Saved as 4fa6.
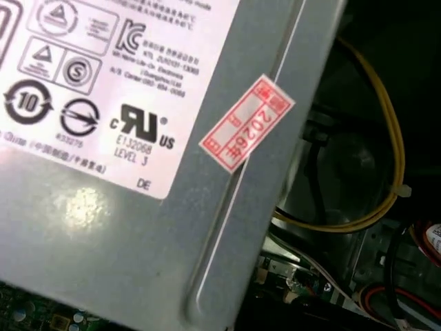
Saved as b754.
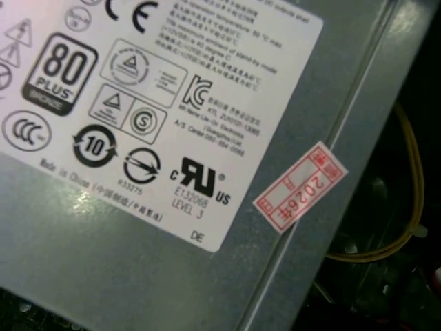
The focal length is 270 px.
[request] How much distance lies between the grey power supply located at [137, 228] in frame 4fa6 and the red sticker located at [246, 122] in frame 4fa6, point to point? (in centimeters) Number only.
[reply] 2.3
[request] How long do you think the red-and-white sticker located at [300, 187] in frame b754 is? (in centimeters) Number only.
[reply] 1.5
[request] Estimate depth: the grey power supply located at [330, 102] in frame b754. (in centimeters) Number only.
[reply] 4.5
